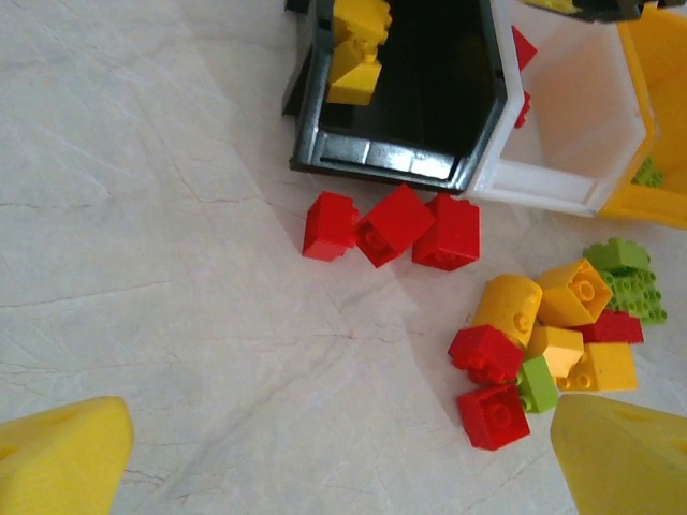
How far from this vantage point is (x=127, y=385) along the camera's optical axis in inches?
8.20

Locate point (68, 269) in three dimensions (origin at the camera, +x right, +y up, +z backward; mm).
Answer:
(-137, -6, -213)

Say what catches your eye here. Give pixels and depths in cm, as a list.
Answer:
- desk (141, 215): 23.3 cm
- orange-yellow bin (660, 97): 39.1 cm
- white bin (558, 119): 35.0 cm

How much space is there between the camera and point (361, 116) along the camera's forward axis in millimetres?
304

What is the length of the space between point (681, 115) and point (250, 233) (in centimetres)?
39.7

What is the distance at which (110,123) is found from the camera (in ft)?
0.793

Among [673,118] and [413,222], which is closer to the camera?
[413,222]

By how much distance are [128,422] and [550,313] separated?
0.282 m

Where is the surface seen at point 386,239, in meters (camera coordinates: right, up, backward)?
(0.029, 0.011, -0.249)

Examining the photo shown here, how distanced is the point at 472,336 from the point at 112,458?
0.724 ft

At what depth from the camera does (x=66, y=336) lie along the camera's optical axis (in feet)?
0.672

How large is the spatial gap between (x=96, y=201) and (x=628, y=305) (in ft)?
1.219

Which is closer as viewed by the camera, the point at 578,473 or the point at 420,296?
the point at 578,473

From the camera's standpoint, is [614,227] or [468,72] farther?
[614,227]

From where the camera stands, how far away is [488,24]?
0.264 m

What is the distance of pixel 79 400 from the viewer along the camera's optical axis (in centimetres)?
20.0

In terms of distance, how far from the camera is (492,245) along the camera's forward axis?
317 mm

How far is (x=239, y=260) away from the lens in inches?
9.69
